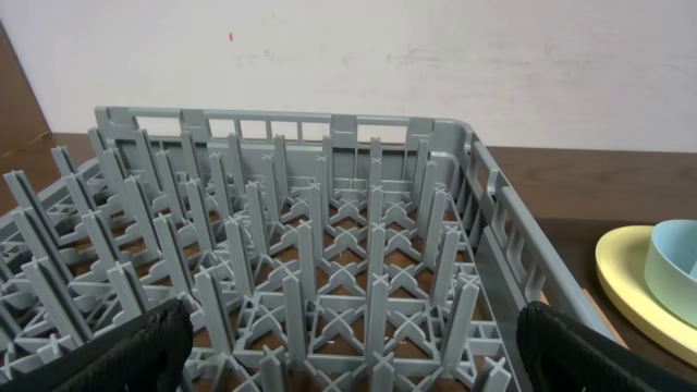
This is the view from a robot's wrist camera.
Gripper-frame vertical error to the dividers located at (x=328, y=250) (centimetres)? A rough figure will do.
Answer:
down: 13 centimetres
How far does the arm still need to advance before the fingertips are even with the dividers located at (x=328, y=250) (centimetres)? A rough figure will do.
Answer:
~22 centimetres
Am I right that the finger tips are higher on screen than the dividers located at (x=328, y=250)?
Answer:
no
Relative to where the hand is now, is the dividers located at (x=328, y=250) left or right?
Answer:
left
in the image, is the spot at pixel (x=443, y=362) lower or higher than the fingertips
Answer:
lower
